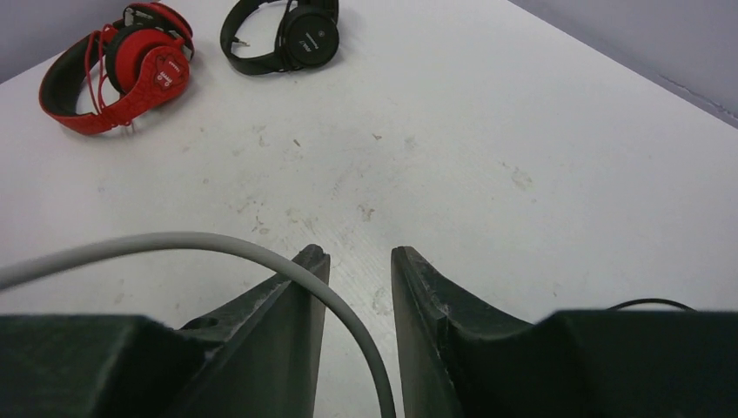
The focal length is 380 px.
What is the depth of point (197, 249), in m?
0.380
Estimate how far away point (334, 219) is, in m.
0.384
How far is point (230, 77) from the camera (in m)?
0.498
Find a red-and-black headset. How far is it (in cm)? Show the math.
Pixel: (144, 45)
Endpoints: (55, 119), (189, 25)
Size in pixels = √((189 - 55)² + (119 - 25)²) = 164 px
Physical size ≈ 19.4 cm
Depth = focal length × physical size / size in pixels = 380 × 19.4 / 164 = 45.0 cm
